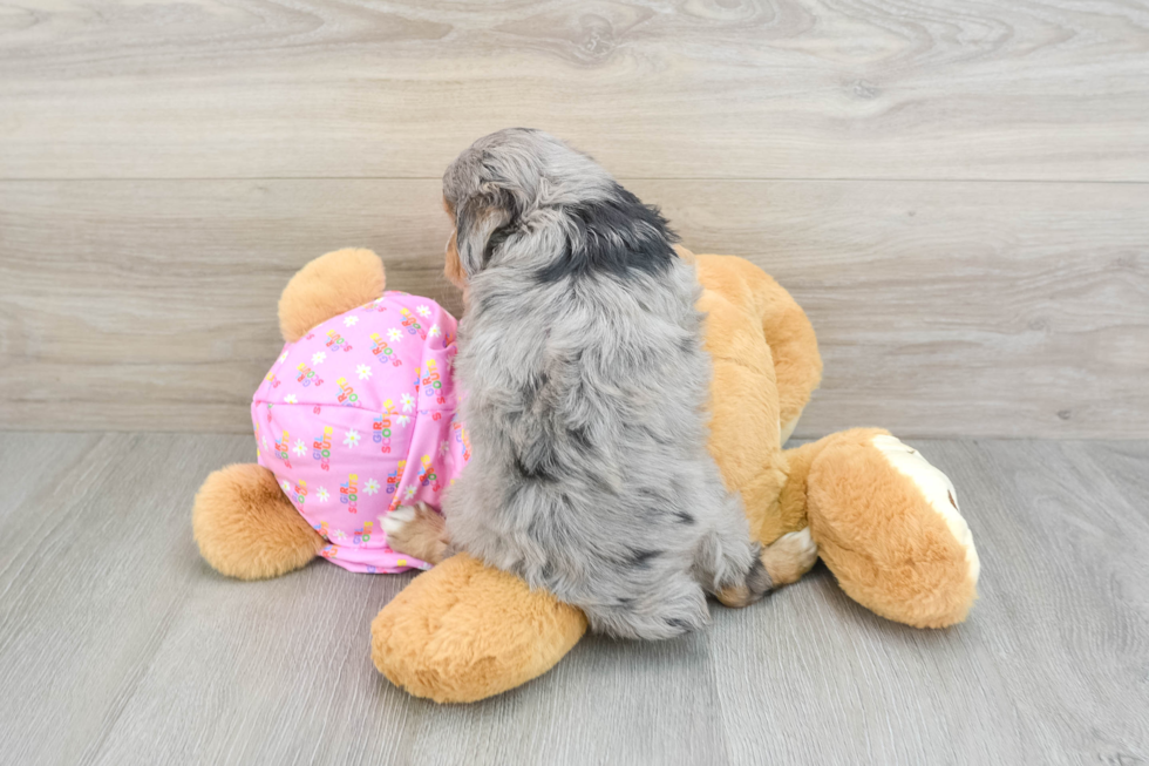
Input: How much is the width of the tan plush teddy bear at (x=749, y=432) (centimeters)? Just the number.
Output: 20.1
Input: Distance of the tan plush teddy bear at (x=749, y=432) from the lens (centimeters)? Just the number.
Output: 51.4
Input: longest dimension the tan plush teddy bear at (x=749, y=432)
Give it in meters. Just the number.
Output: 0.380
